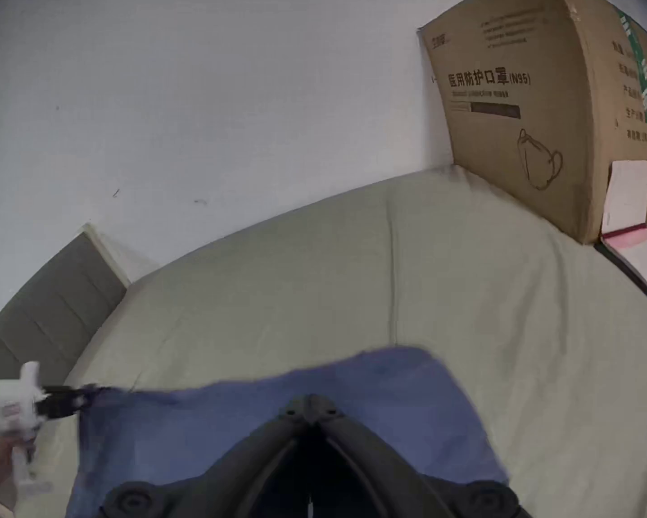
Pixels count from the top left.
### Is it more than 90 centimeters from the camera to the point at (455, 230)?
no

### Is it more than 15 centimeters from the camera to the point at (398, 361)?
yes

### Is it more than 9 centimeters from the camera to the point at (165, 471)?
yes

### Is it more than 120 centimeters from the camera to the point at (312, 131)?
no

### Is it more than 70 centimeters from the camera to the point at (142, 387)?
no

